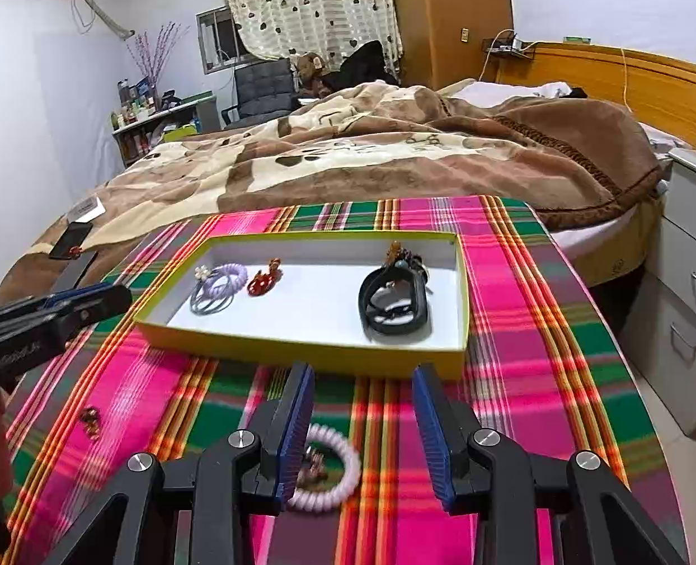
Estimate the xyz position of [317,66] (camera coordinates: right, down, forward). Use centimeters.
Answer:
(-23.4, -156.5, 213.7)

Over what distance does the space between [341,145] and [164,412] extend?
2.973ft

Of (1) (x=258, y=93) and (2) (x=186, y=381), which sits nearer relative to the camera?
(2) (x=186, y=381)

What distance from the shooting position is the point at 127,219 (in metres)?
0.724

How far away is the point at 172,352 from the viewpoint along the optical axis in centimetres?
27.7

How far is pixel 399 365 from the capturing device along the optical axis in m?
0.219

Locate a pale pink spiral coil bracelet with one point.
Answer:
[341, 476]

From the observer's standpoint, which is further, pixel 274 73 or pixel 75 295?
pixel 274 73

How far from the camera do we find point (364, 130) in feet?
3.497

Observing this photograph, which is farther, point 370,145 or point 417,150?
point 370,145

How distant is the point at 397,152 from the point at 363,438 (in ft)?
2.516

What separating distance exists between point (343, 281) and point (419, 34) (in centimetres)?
210.7

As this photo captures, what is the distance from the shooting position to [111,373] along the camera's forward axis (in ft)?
0.854

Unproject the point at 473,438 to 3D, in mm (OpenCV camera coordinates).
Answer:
(31, 39, 76)

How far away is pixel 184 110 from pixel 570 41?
2.451 metres

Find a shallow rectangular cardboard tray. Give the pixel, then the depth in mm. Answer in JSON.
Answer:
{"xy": [306, 344], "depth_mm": 224}

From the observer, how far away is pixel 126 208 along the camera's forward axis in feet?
2.568

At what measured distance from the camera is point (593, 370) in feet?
0.654

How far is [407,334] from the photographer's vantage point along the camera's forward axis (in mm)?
260
